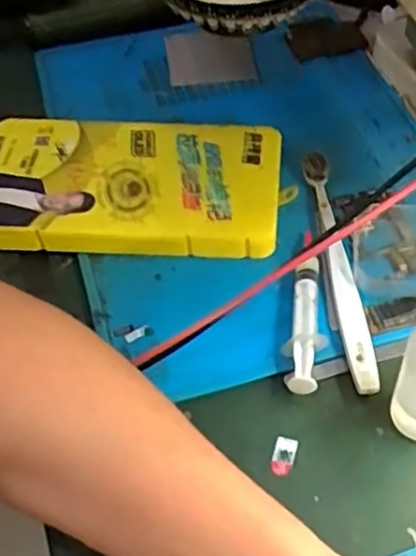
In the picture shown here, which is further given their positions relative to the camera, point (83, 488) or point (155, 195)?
point (155, 195)

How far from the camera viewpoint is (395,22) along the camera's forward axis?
1.792ft

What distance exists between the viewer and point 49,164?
46.4 centimetres

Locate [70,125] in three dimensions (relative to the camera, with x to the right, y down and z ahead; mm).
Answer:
(-90, -100, 479)

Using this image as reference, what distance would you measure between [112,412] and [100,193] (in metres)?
0.19

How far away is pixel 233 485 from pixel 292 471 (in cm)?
6.7

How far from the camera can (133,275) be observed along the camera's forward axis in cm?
42.4

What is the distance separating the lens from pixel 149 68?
0.58m

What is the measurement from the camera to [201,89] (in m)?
0.54

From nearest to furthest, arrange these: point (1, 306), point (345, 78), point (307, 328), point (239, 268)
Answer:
point (1, 306)
point (307, 328)
point (239, 268)
point (345, 78)

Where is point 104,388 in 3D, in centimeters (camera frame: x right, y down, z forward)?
(-4.4, 4.8, 30.1)

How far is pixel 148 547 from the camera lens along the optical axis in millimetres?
270

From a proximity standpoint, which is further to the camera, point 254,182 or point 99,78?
point 99,78

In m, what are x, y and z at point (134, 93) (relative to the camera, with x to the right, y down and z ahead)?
(-0.061, -0.155, 0.610)

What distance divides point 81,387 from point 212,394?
0.09m

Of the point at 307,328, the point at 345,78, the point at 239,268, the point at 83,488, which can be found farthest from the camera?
the point at 345,78

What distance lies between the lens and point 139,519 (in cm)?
27.1

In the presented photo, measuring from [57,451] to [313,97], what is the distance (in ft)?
1.17

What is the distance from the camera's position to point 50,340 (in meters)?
0.31

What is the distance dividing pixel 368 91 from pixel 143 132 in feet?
0.57

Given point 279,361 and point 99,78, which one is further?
point 99,78

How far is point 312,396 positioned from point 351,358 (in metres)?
0.03

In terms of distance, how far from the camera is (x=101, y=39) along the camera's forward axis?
0.59m
